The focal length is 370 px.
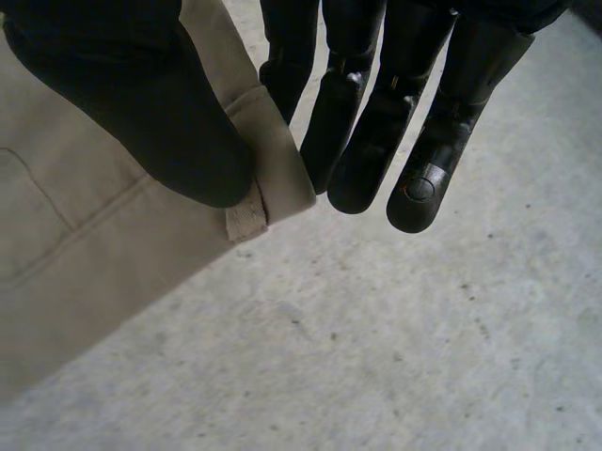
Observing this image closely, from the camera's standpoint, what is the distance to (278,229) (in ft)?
2.00

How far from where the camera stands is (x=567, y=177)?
32.20 inches

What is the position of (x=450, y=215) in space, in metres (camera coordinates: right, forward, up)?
(0.291, 0.705, 0.013)

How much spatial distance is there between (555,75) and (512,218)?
1.522ft

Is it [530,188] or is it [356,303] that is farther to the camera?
[530,188]

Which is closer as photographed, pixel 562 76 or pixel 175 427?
pixel 175 427

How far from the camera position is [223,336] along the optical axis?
0.53 meters

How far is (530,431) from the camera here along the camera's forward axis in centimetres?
59.9

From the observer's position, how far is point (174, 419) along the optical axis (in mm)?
483

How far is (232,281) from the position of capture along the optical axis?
1.854 ft

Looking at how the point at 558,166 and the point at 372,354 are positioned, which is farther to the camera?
the point at 558,166

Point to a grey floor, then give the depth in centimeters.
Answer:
(376, 357), 57.7 centimeters

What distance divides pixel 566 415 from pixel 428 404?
26.5 cm

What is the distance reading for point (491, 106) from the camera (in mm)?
834

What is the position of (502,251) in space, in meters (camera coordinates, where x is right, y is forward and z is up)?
(0.394, 0.707, -0.056)

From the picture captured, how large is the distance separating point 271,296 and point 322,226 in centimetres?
14.7

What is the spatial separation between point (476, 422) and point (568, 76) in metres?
0.88

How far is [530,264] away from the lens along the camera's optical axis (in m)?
0.71
